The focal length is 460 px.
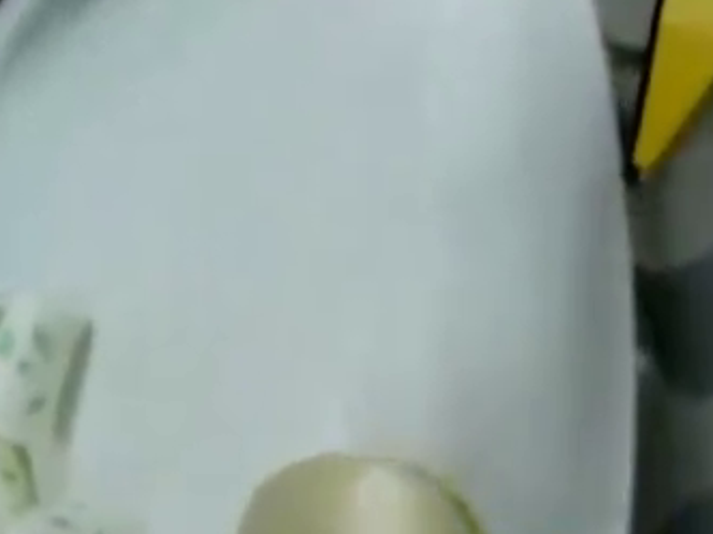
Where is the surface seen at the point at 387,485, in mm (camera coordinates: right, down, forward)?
(6, 49, 96)

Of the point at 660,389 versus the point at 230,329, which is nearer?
the point at 660,389

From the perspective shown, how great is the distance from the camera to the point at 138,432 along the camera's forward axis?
0.237 meters

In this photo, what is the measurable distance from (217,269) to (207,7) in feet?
0.867

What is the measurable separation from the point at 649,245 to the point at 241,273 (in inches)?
8.60

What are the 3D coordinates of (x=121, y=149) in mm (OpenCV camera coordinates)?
(-185, -98, 314)

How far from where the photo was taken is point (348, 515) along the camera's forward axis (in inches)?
3.74

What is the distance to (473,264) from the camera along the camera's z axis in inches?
8.58

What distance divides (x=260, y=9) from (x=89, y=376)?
0.967ft

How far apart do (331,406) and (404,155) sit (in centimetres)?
13.7

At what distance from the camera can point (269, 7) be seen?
0.326 meters

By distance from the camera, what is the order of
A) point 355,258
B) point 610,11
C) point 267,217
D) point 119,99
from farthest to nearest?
1. point 119,99
2. point 610,11
3. point 267,217
4. point 355,258

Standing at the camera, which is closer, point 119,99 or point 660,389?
point 660,389

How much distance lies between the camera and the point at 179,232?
0.885 feet

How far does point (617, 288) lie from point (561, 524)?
0.118 m

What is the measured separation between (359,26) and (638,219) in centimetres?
22.2

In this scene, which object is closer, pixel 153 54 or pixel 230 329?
pixel 230 329

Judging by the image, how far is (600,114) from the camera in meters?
0.229

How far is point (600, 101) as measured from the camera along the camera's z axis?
0.761ft

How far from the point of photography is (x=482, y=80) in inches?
9.97

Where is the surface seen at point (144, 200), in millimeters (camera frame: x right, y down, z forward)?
(-145, -50, 288)

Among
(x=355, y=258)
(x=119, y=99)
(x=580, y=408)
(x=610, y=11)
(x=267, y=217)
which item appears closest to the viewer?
(x=580, y=408)

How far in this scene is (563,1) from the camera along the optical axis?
0.872 feet
